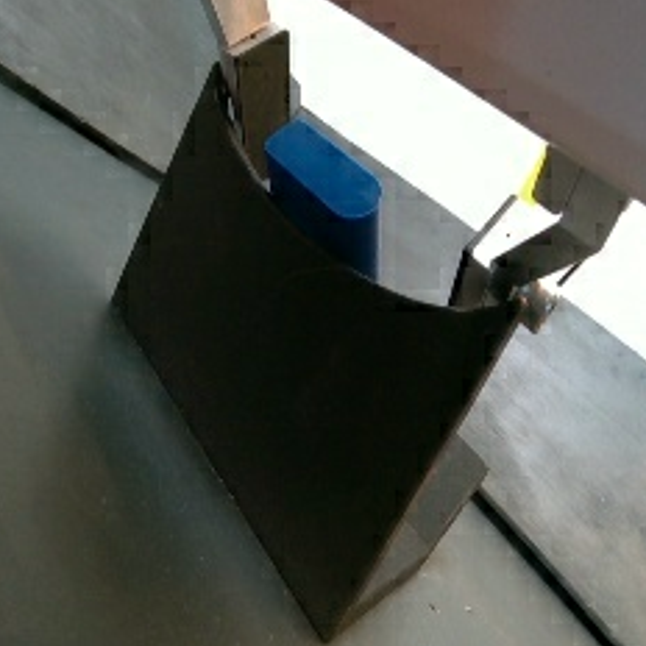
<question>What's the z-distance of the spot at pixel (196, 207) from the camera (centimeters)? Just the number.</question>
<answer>14.5</answer>
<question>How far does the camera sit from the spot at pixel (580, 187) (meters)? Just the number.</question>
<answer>0.084</answer>
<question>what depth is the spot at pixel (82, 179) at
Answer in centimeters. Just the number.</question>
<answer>24.6</answer>
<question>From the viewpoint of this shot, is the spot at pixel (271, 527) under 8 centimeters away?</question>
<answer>No.</answer>
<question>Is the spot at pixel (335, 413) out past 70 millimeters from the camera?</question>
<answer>Yes.</answer>
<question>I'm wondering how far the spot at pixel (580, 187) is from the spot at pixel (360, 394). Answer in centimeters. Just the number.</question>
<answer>5.7</answer>
